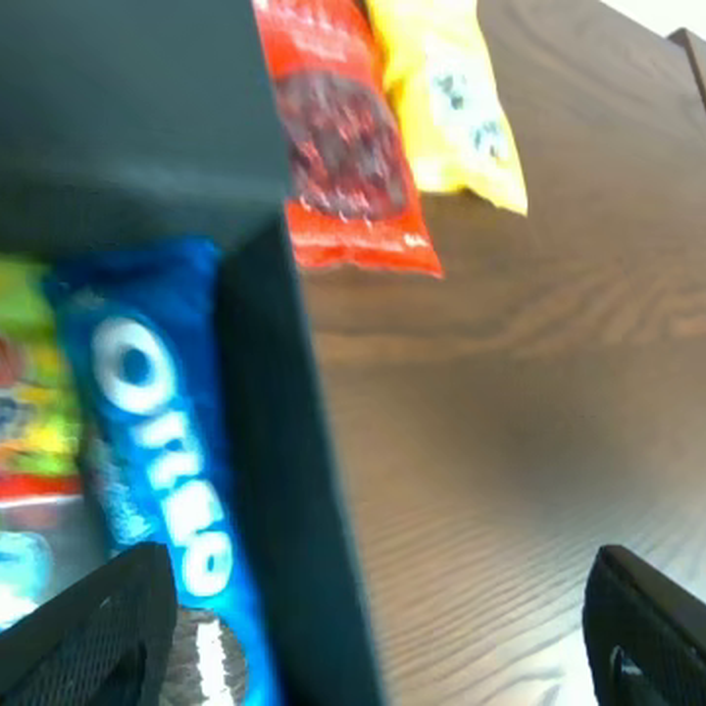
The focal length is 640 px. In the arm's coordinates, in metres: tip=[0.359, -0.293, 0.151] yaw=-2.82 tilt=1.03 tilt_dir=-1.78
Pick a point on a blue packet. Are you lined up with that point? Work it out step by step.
Blue packet: at (128, 295)
Where the gripper would land if lowered straight down: (61, 592)
Gap right in the image ≈ -0.009 m (measured in the arm's xy plane; from this camera angle, the point appears right of the landing spot)
Gap up in the image ≈ 0.087 m
Image right, in the arm's axes = (cos(yaw), sin(yaw)) = (cos(-2.82), sin(-2.82)) = (-0.949, -0.316)
Image up, in the arm's axes = (-sin(yaw), cos(yaw)) = (0.316, -0.949)
Move = gap right × image right + gap up × image up = -0.009 × (-0.949, -0.316) + 0.087 × (0.316, -0.949) = (0.036, -0.080) m
New position = tip + move = (0.359, -0.293) + (0.036, -0.080) = (0.395, -0.373) m
Distance to move = √(0.036² + (-0.080)²) = 0.088 m
Lined up (within 0.02 m)? 0.088 ≥ 0.02, so no
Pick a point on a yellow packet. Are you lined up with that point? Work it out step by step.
Yellow packet: at (438, 65)
Where the gripper would land if lowered straight down: (61, 592)
Gap right in the image ≈ 0.144 m
Gap up in the image ≈ 0.290 m
Image right, in the arm's axes = (cos(yaw), sin(yaw)) = (cos(-2.82), sin(-2.82)) = (-0.949, -0.316)
Image up, in the arm's axes = (-sin(yaw), cos(yaw)) = (0.316, -0.949)
Move = gap right × image right + gap up × image up = 0.144 × (-0.949, -0.316) + 0.290 × (0.316, -0.949) = (-0.045, -0.321) m
New position = tip + move = (0.359, -0.293) + (-0.045, -0.321) = (0.314, -0.614) m
Distance to move = √((-0.045)² + (-0.321)²) = 0.324 m
Lined up (within 0.02 m)? 0.324 ≥ 0.02, so no
